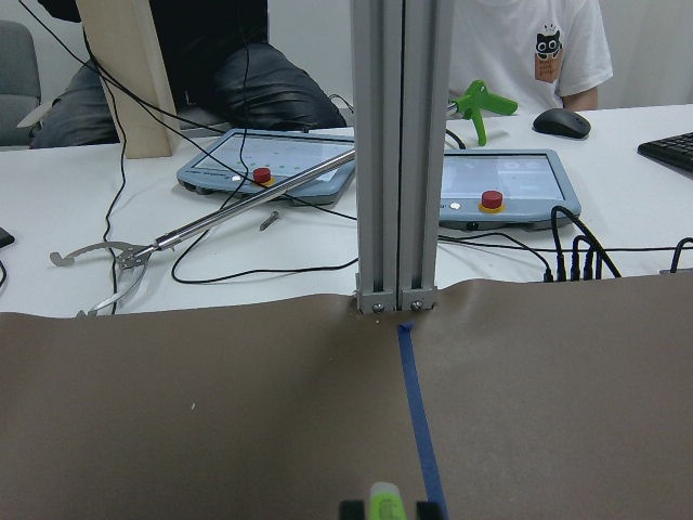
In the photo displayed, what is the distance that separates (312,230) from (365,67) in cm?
44.7

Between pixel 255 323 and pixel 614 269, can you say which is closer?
pixel 255 323

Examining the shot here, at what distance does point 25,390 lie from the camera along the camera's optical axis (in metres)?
0.382

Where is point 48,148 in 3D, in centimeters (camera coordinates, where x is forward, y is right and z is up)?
(106.6, -63.9, 23.4)

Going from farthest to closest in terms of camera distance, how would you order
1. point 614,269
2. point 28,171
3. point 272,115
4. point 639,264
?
point 272,115
point 28,171
point 639,264
point 614,269

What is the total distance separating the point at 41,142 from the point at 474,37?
1020 millimetres

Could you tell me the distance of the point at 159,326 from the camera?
0.433 meters

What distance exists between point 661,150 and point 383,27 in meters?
0.779

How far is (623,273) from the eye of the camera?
0.624 metres

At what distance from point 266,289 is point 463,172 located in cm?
38.2

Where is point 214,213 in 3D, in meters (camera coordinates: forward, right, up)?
(0.725, -0.191, 0.064)

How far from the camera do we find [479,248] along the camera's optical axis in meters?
0.688

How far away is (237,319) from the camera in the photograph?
0.437m

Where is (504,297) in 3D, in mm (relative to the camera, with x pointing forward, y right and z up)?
(438, 138, -34)

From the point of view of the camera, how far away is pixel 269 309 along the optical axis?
0.444 metres

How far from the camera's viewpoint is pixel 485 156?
0.853 metres

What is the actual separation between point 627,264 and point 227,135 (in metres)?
0.736

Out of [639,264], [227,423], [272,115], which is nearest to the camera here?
[227,423]

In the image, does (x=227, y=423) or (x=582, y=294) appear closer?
(x=227, y=423)

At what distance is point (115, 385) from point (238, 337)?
0.099 m

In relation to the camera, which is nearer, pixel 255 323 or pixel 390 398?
pixel 390 398

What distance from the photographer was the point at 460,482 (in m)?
0.307

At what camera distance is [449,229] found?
0.727 m
